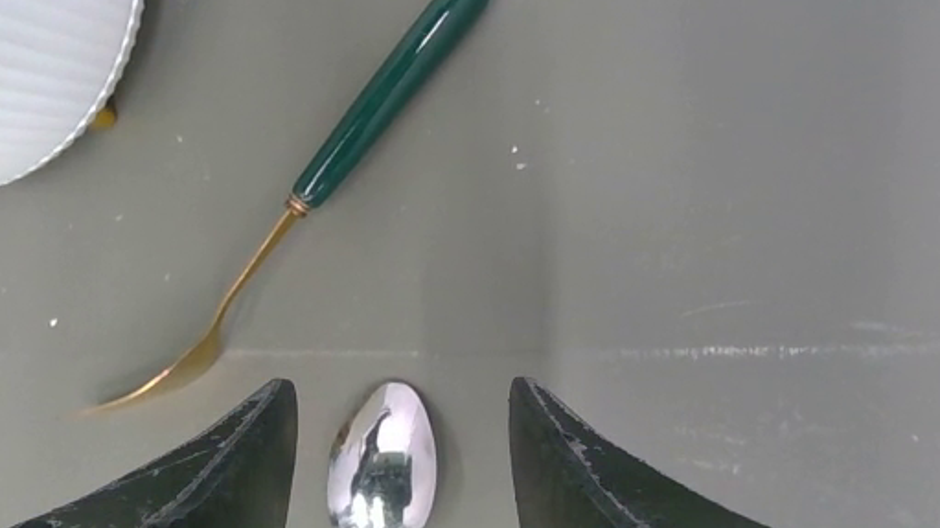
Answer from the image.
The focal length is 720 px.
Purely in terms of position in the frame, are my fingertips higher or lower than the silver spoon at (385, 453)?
Higher

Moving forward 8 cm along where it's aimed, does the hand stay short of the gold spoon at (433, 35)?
Yes

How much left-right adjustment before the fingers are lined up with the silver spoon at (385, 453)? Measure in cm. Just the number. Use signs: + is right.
-0.7

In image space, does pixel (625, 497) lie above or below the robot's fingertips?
Below

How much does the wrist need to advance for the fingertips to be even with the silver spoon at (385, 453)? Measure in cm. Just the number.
2.6

